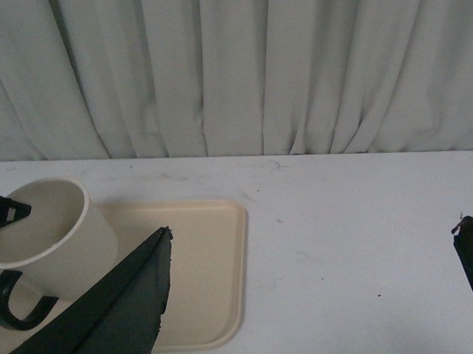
Prompt: For the fingers to point straight at the plate at (210, 270), how much horizontal and vertical travel is needed? No need to be exact. Tell me briefly.
Response: Move the gripper 80 millimetres left and 257 millimetres down.

Prompt: What's the remaining forward stroke to the plate at (210, 270)? No need to be exact. Tell me briefly.
Response: Estimated 209 millimetres.

